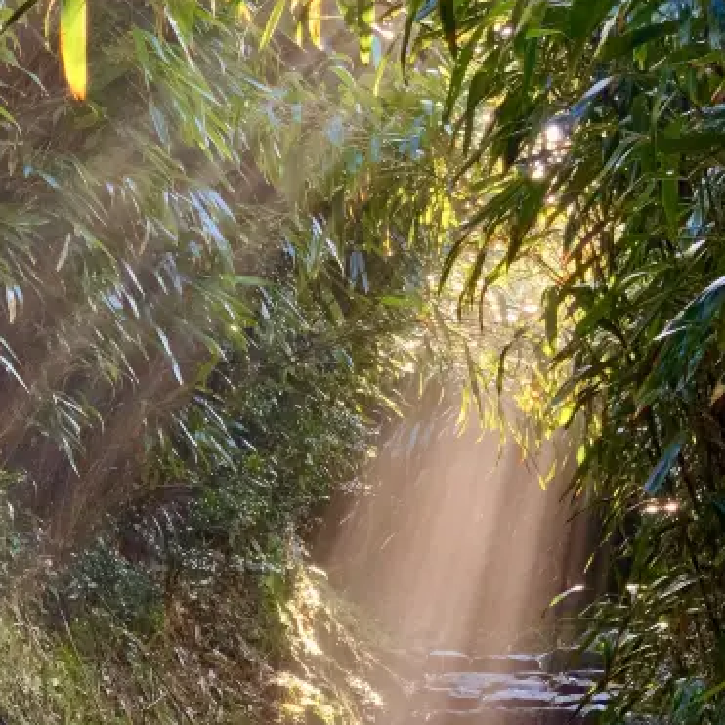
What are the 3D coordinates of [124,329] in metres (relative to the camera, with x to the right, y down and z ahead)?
(-0.76, -0.11, 3.80)

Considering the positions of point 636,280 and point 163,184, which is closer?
point 636,280

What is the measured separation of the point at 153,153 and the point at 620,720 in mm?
1978

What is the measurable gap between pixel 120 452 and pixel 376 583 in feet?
27.1

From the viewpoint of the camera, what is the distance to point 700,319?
4.54ft

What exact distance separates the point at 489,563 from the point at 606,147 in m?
13.3

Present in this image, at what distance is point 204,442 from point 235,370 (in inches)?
13.1

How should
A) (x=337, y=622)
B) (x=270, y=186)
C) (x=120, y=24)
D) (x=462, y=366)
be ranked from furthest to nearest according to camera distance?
(x=337, y=622), (x=462, y=366), (x=270, y=186), (x=120, y=24)

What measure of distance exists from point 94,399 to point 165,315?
580 millimetres

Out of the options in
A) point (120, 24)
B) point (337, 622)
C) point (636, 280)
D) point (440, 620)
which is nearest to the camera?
point (636, 280)

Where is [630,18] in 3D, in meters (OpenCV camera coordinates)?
(0.32, -0.41, 1.45)

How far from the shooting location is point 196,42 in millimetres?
3344

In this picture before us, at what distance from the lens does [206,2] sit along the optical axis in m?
3.39

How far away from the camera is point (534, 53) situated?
54.7 inches

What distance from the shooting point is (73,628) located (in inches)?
181

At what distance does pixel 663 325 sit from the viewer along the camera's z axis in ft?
5.78

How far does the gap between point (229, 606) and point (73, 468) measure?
2024mm

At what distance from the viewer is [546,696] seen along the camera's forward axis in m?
7.68

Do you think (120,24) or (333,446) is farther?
(333,446)

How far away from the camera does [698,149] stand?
4.07 ft

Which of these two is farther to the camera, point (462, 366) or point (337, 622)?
point (337, 622)

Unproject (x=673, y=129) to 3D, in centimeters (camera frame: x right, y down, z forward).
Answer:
(40, -30, 158)

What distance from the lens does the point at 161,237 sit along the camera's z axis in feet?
12.2
